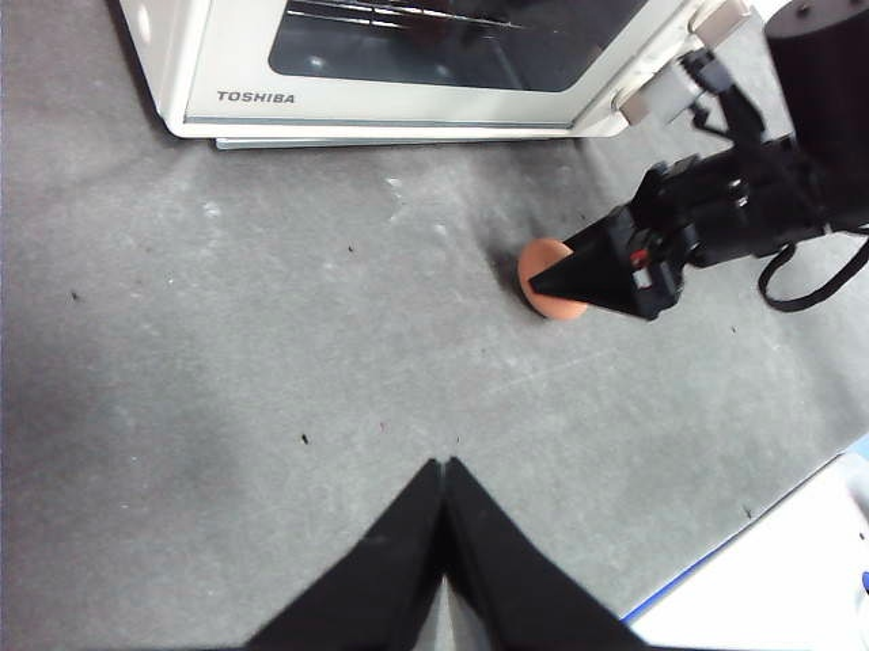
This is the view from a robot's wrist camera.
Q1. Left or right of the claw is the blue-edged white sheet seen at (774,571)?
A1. Should be right.

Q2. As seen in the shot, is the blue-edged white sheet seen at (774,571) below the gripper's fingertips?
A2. Yes.

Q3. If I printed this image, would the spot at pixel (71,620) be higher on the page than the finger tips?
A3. No.

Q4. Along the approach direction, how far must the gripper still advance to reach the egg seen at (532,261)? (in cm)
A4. Around 30 cm to go.

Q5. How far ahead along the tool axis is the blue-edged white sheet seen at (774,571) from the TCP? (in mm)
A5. Approx. 231 mm.

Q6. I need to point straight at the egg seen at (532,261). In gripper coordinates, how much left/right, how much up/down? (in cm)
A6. To line the gripper up with the egg seen at (532,261) in its own frame, it should move 6 cm to the right and 3 cm down.

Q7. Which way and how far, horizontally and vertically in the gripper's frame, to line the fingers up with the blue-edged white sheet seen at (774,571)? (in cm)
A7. The gripper should go 22 cm to the right and 23 cm down.

